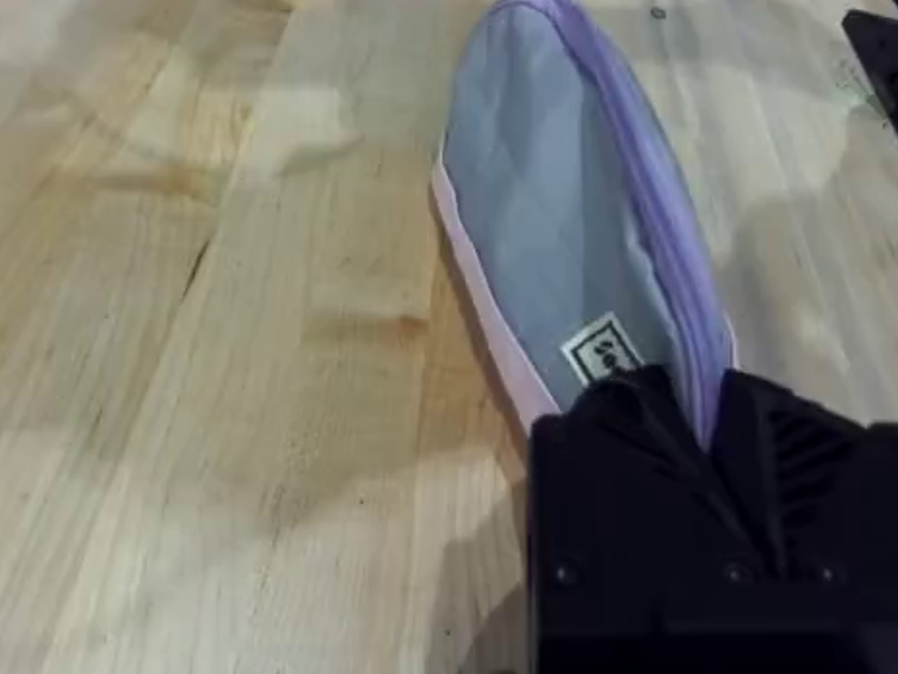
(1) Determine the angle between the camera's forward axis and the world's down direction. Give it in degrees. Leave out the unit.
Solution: 37
